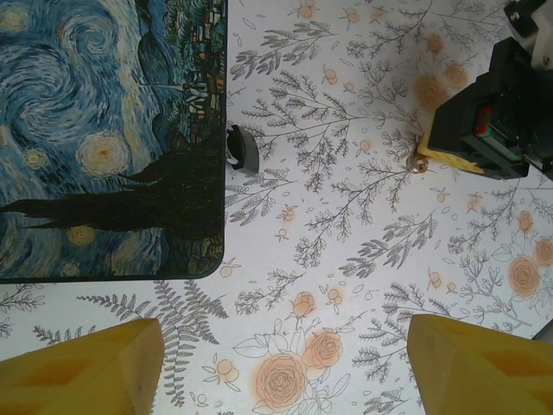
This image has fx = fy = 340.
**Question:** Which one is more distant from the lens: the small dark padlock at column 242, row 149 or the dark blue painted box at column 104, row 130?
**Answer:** the small dark padlock

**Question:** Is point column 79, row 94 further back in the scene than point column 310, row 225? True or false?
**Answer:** false

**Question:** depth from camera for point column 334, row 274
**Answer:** roughly 10.7 in

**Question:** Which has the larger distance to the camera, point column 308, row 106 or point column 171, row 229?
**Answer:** point column 308, row 106

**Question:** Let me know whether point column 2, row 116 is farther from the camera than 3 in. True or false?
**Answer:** true

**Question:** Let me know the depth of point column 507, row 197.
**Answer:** roughly 13.3 in

